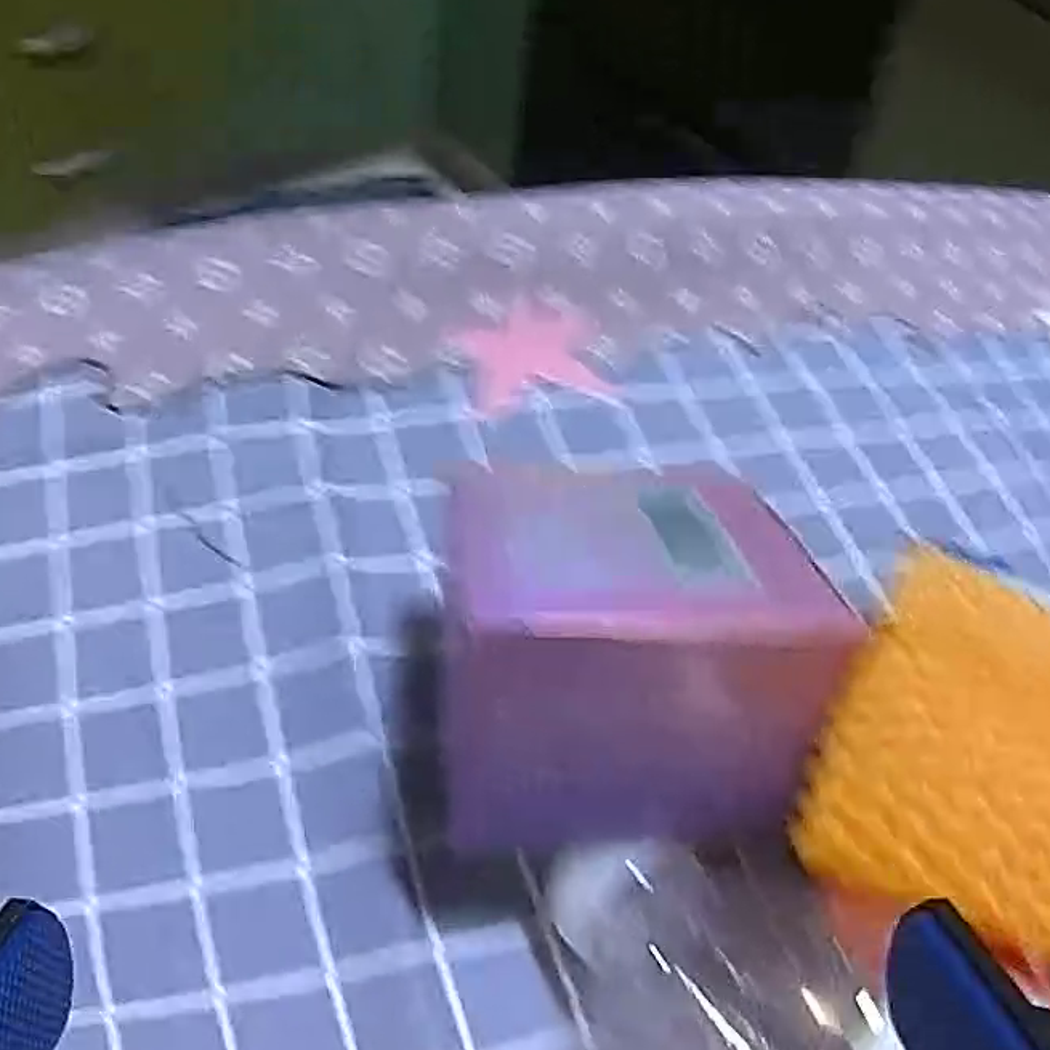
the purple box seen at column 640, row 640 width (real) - 0.077 metres.
